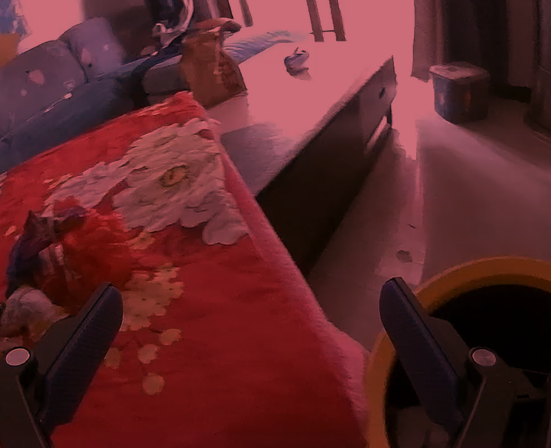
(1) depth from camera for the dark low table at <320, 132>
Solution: 81 cm
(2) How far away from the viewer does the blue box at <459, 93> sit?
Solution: 141 cm
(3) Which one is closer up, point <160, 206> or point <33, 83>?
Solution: Point <160, 206>
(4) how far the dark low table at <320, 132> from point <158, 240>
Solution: 58 cm
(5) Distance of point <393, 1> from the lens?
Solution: 218 cm
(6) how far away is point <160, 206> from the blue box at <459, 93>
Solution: 158 cm
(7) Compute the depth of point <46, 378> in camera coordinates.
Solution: 6 cm
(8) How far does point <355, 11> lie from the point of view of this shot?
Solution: 224 cm
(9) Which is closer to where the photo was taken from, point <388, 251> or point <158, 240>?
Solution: Point <158, 240>
